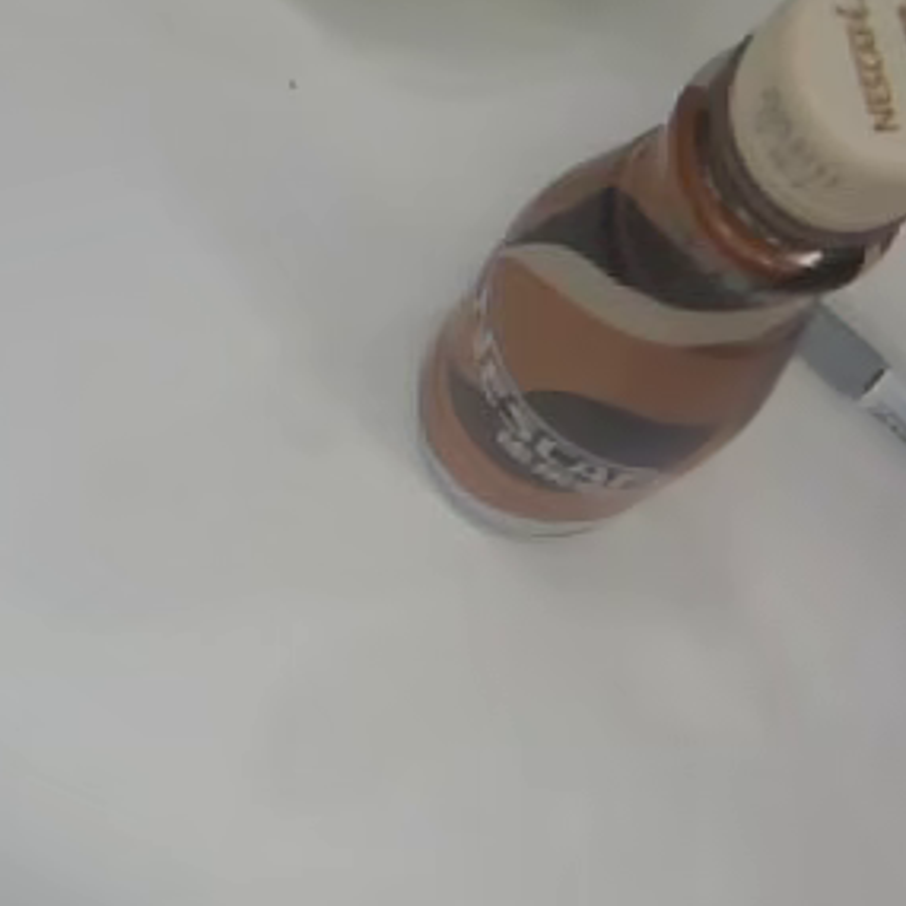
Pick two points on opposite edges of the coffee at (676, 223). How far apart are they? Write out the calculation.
Physical size ≈ 4.4 cm
Edge pixels: (607, 154), (798, 345)
Apparent size = √((798 − 607)² + (345 − 154)²) = 270 px
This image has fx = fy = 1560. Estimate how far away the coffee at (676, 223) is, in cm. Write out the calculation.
Distance from the camera = focal length × physical size / apparent size = 1560 × 4.4 / 270 = 25.4 cm
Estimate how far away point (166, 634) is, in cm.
32.6
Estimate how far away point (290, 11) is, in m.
0.36
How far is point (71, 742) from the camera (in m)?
0.32
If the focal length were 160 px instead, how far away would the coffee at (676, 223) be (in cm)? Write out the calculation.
Distance from the camera = focal length × physical size / apparent size = 160 × 4.4 / 270 = 2.6 cm
